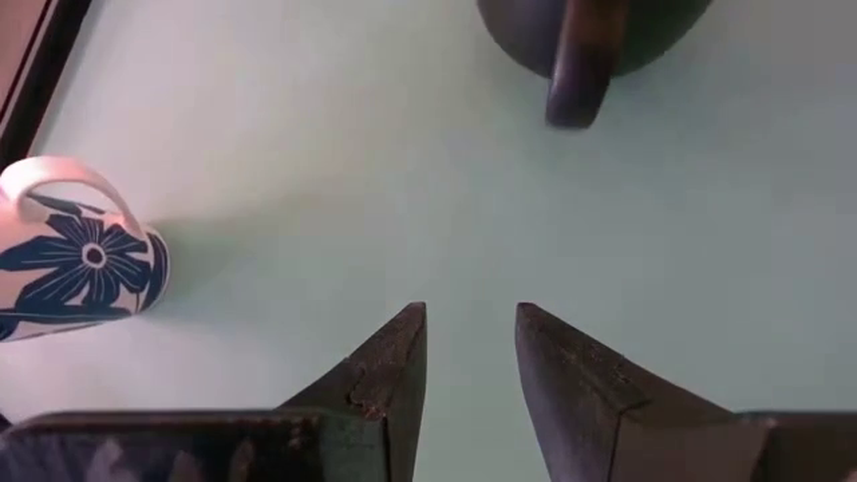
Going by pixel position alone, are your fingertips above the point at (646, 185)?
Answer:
no
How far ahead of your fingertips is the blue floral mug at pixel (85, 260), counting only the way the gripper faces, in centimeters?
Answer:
approx. 12.2 centimeters
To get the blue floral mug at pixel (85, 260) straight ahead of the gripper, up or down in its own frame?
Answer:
down
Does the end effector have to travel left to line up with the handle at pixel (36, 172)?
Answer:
yes
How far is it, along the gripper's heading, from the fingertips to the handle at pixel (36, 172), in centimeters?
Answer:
approx. 11.0 centimeters
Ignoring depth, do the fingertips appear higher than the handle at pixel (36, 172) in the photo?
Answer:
no
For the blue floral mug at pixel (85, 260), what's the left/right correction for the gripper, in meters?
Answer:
0.202 meters left
